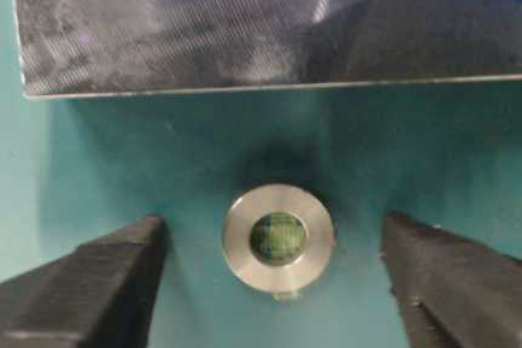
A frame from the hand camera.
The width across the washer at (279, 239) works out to 1in.
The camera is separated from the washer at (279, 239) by 7in.
